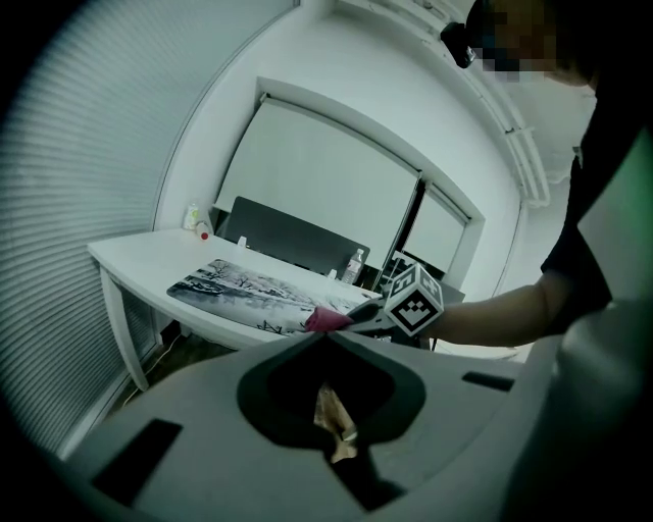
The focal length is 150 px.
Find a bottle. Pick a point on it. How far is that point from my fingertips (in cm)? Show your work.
Where the fingertips would meet: at (336, 329), depth ≈ 11.0 cm
Bottle: at (354, 267), depth ≈ 82.4 cm
Ahead = object depth - fingertip depth = 82.4 - 11.0 = 71.4 cm
Right of the fingertips ≈ 15.0 cm
Down from the fingertips ≈ -0.4 cm
Straight-line distance = sqrt(ahead^2 + right^2 + down^2) = sqrt(71.4^2 + 15.0^2 + (-0.4)^2) = 73.0 cm
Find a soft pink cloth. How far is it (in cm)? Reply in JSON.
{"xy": [322, 319], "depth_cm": 28.3}
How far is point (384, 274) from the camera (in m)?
1.259
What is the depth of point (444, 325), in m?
0.205
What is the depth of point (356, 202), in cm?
101.7
